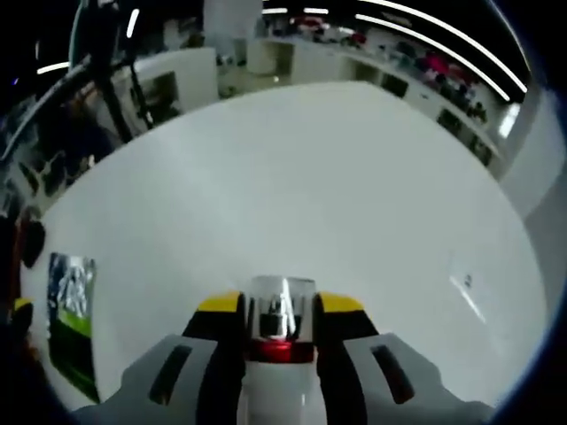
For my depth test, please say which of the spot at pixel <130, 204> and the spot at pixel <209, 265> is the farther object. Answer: The spot at pixel <130, 204>
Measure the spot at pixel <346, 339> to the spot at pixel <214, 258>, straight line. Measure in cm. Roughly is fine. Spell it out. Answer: Twelve centimetres
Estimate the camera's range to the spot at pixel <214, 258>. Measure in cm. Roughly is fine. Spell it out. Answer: Fourteen centimetres
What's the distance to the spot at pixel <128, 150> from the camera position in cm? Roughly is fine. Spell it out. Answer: Twenty-two centimetres
